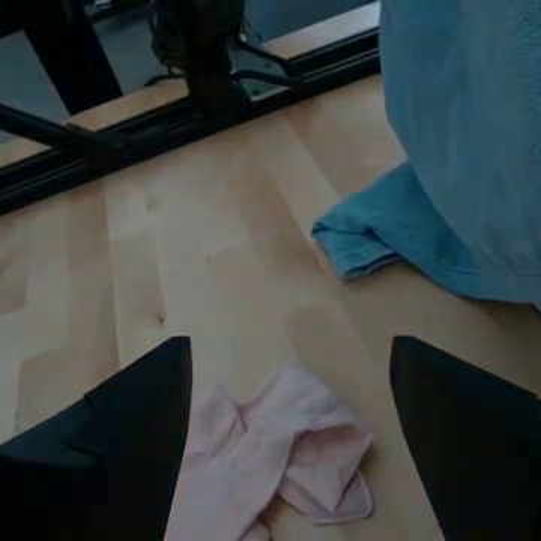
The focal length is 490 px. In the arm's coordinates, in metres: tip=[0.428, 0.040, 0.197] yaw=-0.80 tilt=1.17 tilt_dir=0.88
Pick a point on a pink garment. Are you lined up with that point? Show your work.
Pink garment: pixel (278, 457)
Where the gripper would land if it went straight down: below the image
Offset right in the image: about -0.039 m
Offset up in the image: about 0.063 m
Image right, in the arm's axes = (cos(yaw), sin(yaw)) = (cos(-0.80), sin(-0.80)) = (0.697, -0.717)
Image up, in the arm's axes = (-sin(yaw), cos(yaw)) = (0.717, 0.697)
Move = offset right * image right + offset up * image up = -0.039 * (0.697, -0.717) + 0.063 * (0.717, 0.697) = (0.018, 0.072) m
Goal = tip + move = (0.428, 0.040) + (0.018, 0.072) = (0.446, 0.112) m
Distance to move = sqrt(0.018^2 + 0.072^2) = 0.074 m
Lined up (within 0.02 m)? 0.074 >= 0.02, so no
